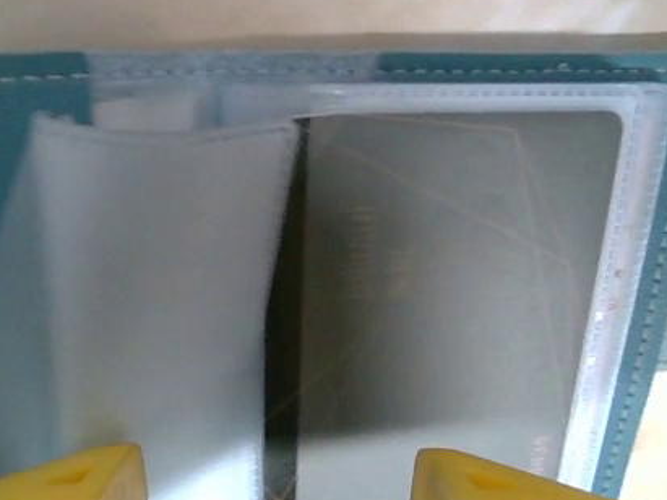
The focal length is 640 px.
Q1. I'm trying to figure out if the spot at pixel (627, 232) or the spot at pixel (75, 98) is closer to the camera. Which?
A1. spot at pixel (75, 98)

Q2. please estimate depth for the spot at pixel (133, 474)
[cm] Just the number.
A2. 8.5

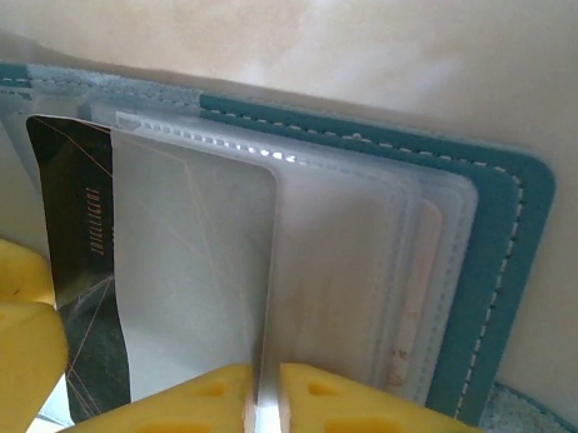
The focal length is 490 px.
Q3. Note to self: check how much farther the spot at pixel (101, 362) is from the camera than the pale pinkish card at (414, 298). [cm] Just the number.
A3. 3.3

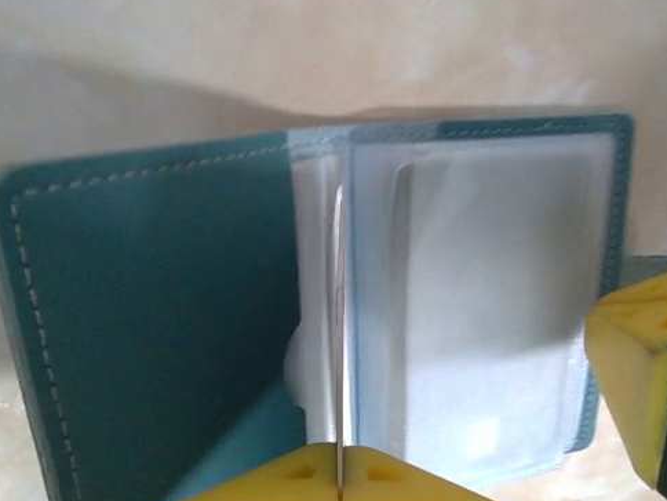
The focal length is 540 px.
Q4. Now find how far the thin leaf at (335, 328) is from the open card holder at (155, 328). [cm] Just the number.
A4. 4.1

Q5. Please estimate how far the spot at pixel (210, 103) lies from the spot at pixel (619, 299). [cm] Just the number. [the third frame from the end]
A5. 7.9

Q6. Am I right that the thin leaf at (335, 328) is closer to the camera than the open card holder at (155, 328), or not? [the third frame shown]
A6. no

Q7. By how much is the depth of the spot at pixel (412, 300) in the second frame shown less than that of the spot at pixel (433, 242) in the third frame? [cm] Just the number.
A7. 4.5

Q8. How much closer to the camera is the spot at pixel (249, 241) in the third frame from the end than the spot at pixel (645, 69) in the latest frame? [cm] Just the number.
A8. 5.2

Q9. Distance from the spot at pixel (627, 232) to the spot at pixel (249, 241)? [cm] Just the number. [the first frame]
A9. 6.5

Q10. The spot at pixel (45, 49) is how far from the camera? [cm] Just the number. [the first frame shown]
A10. 8.6

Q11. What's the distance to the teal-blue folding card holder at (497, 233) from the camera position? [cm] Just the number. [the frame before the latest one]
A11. 7.3

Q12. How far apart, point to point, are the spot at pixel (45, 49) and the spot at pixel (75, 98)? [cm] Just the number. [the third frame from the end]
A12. 0.9

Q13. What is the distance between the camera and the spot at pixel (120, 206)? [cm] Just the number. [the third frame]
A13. 9.7

